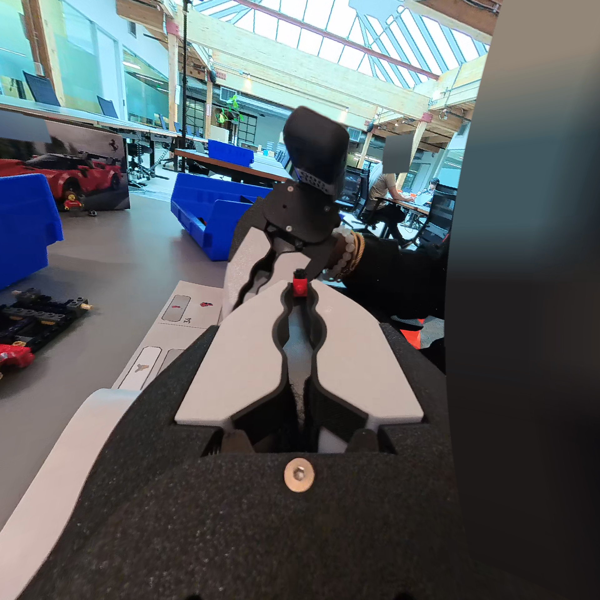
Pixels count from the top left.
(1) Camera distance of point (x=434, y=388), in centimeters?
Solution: 7.1 cm
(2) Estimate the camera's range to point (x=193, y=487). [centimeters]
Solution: 4.8 cm
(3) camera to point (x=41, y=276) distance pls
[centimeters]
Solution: 28.3 cm
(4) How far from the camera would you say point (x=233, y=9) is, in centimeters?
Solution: 483.2 cm
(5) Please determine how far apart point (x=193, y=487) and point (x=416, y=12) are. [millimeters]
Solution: 4971 mm
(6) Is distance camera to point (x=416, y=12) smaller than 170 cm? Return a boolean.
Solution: false
